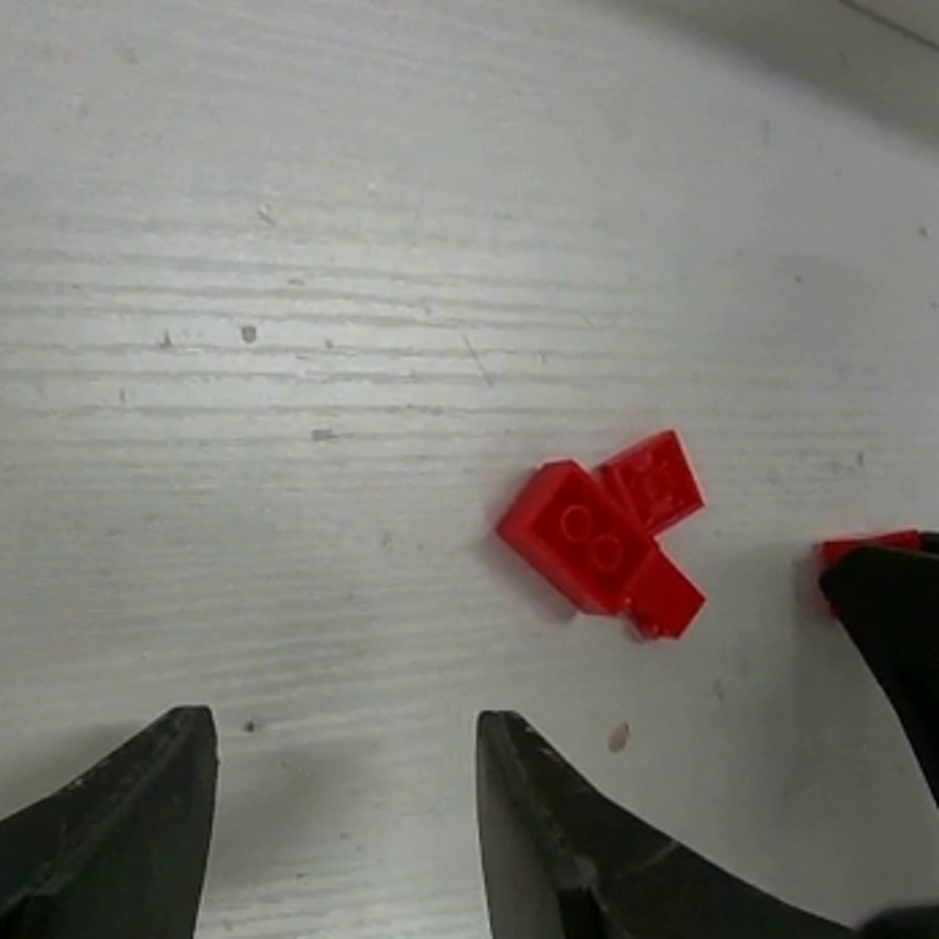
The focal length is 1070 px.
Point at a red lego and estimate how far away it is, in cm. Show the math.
Pixel: (651, 477)
Edges: (633, 448), (676, 521)
Apparent size = sqrt((676 - 633)^2 + (521 - 448)^2) = 85 px
Real size: about 1.6 cm
Depth = focal length * real size / apparent size = 1070 * 1.6 / 85 = 20.1 cm
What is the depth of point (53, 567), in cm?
15.9
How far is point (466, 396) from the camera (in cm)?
18.4
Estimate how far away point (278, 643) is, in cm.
17.3
